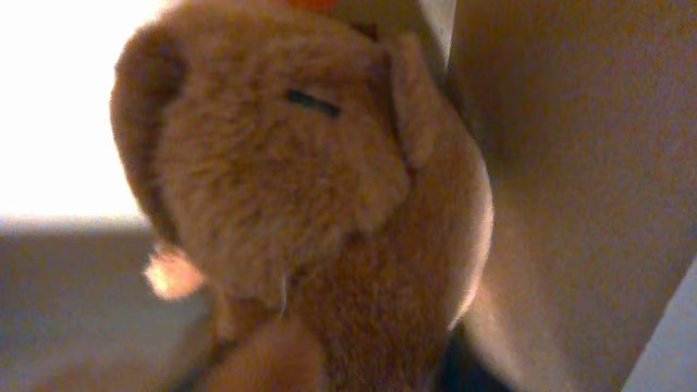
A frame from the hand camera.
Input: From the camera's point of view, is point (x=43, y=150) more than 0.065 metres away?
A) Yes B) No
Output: A
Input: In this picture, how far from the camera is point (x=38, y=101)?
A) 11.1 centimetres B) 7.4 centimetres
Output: A
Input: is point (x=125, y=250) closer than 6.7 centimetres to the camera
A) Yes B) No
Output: B
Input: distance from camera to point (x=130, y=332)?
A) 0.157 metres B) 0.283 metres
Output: A
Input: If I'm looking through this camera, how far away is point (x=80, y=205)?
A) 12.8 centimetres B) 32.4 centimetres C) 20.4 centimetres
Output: A
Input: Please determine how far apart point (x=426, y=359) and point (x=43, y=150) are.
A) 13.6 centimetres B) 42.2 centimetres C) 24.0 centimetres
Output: A
